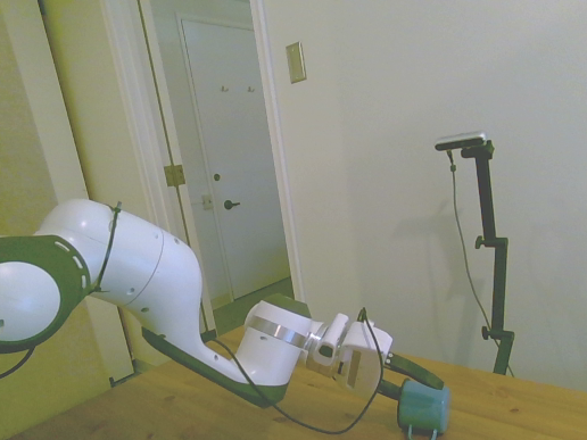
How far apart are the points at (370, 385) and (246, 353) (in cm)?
23.9
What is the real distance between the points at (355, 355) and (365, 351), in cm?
3.2
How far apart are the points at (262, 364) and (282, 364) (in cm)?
3.2
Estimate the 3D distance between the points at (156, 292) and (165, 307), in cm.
2.5
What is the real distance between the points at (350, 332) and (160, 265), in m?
0.319
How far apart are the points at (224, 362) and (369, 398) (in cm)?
31.4
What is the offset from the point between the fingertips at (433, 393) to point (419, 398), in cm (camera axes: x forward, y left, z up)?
3.2, 1.7, -1.7
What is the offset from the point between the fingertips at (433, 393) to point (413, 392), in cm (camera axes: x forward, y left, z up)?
3.9, 2.6, -0.9
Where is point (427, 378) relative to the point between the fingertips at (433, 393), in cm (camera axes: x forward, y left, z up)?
-3.4, 2.0, 3.5
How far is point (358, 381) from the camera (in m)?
0.796
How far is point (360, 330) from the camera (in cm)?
71.4
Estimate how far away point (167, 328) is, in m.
0.569
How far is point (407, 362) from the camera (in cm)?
72.8
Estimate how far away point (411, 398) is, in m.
0.784
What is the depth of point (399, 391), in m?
0.792
